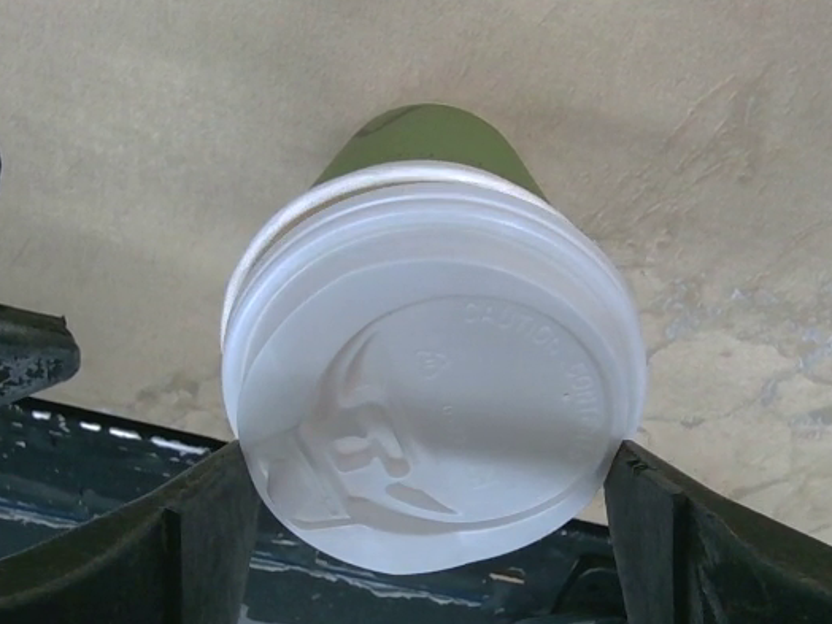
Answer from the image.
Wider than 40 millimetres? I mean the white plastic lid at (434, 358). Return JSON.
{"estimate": true}
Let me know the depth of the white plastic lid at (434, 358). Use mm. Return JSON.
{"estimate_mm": 128}
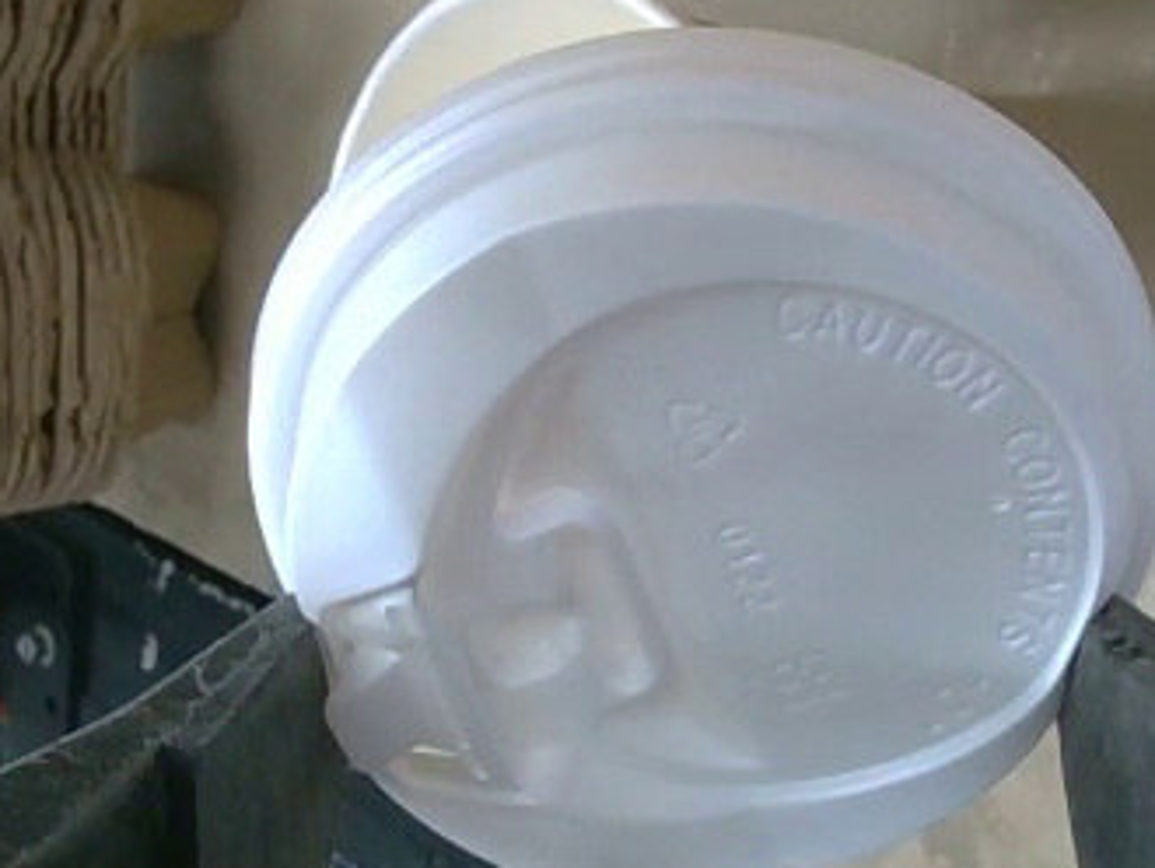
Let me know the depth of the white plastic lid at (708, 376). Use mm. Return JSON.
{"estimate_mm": 126}
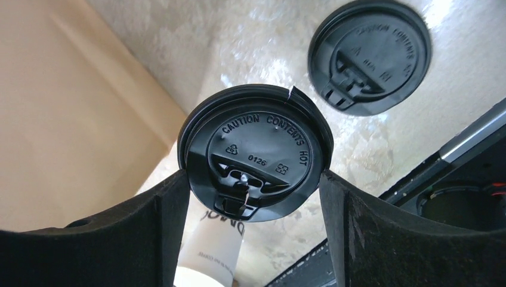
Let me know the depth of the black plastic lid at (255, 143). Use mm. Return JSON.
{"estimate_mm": 131}
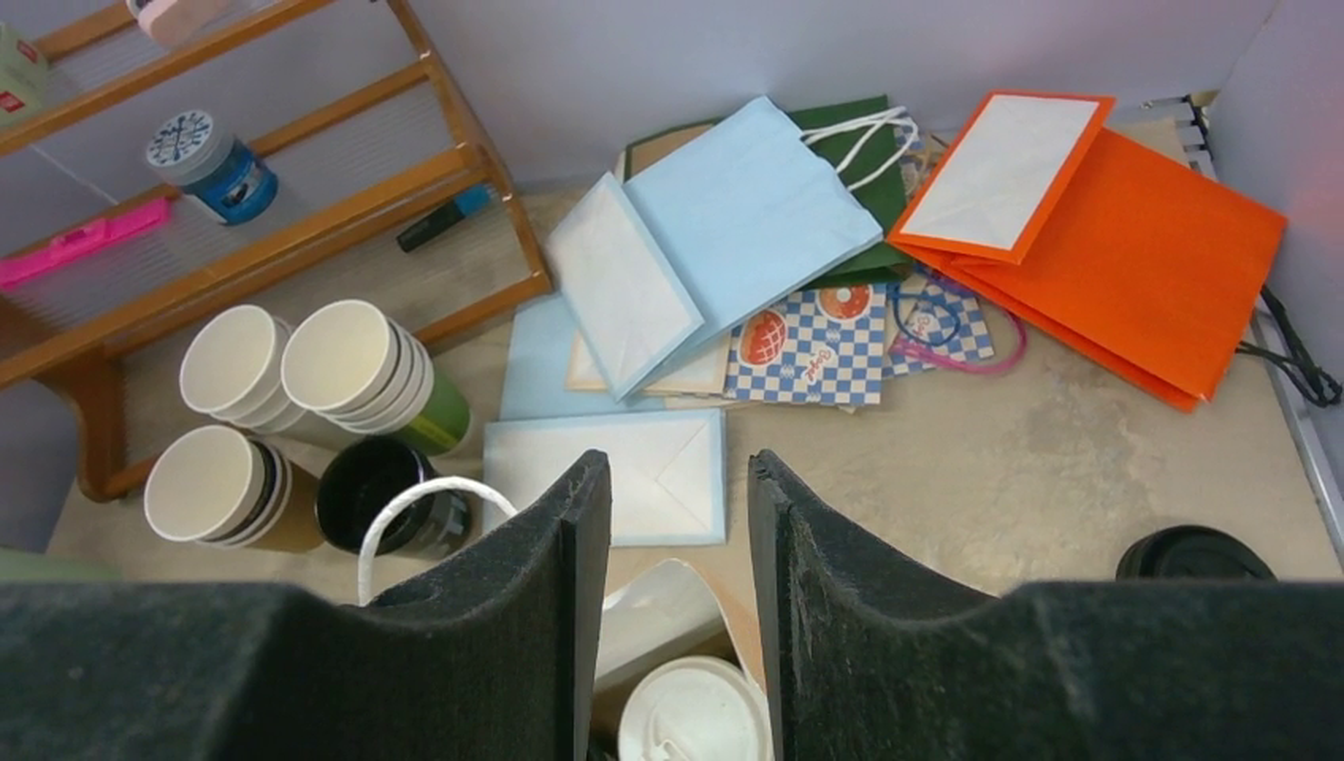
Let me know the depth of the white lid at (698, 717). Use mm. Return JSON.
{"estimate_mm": 381}
